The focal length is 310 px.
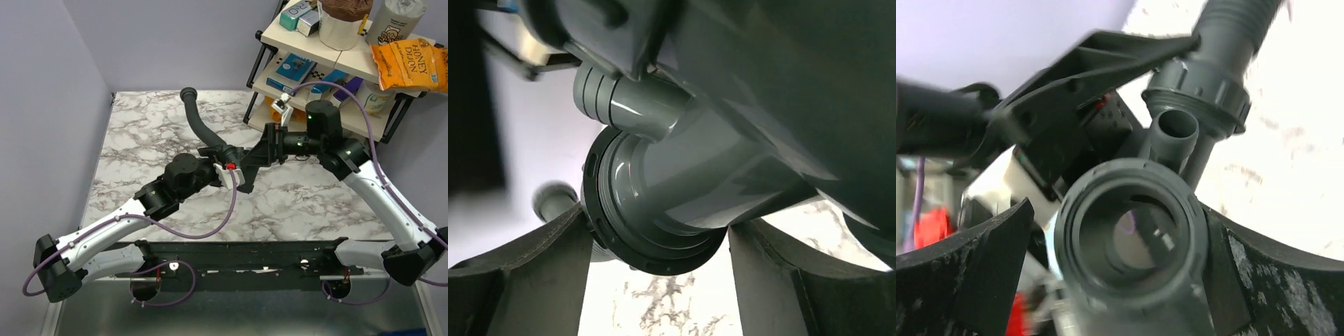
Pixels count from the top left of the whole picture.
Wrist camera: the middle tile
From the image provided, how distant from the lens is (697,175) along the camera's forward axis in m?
0.08

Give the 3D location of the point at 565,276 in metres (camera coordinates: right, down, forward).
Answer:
(-0.036, 0.037, 0.104)

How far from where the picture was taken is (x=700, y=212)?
0.09 meters

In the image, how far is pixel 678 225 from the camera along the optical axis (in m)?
0.10

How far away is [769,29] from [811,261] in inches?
2.22

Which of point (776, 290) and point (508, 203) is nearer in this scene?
point (776, 290)

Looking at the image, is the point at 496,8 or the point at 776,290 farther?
the point at 496,8

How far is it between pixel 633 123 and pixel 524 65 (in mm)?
358

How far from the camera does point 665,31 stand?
0.05 m

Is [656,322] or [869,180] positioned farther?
[656,322]

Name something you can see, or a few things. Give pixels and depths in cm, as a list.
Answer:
- grey Y-shaped fitting [681,172]: 8.4 cm

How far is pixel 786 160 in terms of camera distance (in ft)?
0.20

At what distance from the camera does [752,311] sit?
3.96 inches

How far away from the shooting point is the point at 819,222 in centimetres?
31.0

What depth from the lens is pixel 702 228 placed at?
0.10 meters

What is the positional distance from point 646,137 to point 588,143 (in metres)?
0.62

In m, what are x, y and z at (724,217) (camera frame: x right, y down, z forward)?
(0.015, 0.015, 0.089)

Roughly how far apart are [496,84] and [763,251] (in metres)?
0.60
